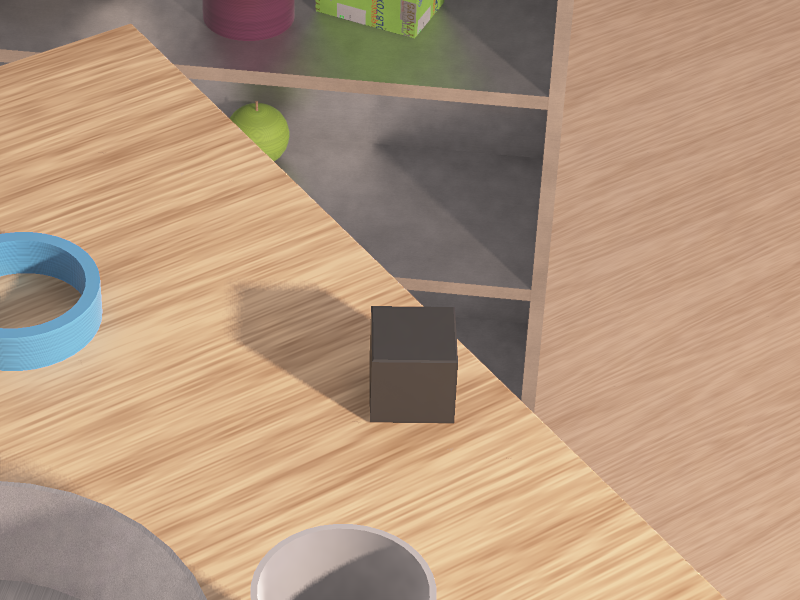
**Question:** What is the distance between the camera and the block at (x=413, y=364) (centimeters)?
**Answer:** about 117.9 centimeters

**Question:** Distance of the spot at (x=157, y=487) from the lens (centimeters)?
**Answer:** about 116.4 centimeters

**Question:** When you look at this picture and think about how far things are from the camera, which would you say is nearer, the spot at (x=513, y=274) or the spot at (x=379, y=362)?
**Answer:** the spot at (x=379, y=362)

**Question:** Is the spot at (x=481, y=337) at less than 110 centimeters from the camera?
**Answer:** no

